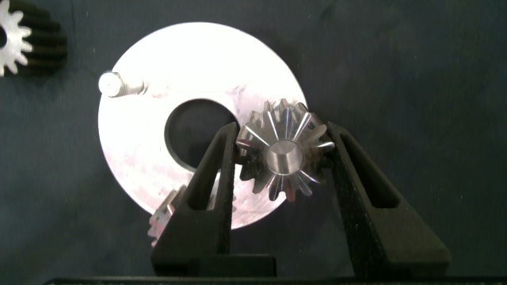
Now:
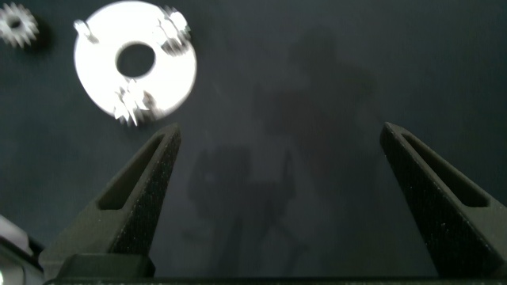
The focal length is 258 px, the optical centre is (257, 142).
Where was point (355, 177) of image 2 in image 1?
out of view
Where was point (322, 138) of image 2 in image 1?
out of view
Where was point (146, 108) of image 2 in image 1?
hidden
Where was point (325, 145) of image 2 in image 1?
out of view
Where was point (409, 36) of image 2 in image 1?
out of view
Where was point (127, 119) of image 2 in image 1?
hidden
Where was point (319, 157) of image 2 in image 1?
out of view
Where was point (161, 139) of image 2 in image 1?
on the gripper
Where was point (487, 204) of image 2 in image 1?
on the gripper
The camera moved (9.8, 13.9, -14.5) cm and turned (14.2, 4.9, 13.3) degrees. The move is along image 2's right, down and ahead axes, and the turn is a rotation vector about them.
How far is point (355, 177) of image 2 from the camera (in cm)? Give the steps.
Match in image 1: out of view, so can't triangulate
Estimated depth: about 33.2 cm
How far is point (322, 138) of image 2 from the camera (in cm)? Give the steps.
Match in image 1: out of view, so can't triangulate
Estimated depth: about 32.8 cm
